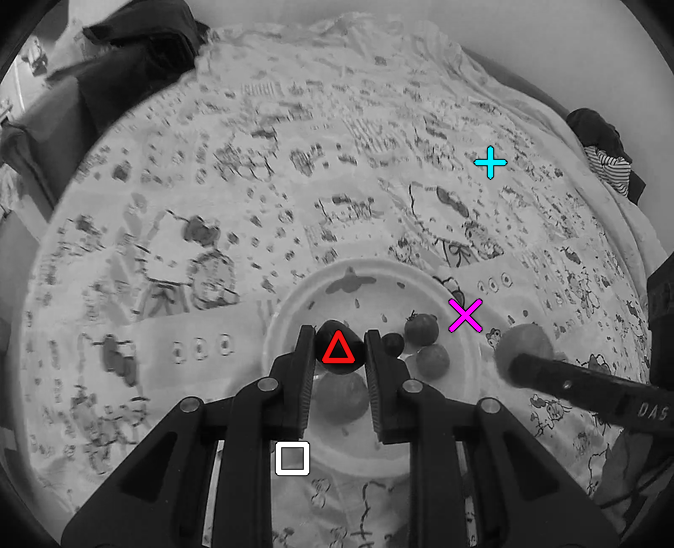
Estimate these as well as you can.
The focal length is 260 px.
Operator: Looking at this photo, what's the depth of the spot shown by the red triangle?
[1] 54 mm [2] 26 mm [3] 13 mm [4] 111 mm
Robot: 4
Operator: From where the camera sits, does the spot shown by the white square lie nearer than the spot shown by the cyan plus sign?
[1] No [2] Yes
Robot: 2
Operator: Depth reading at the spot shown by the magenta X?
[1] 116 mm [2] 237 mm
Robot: 2
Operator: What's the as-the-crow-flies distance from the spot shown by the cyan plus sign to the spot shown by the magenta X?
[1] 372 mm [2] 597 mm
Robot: 1
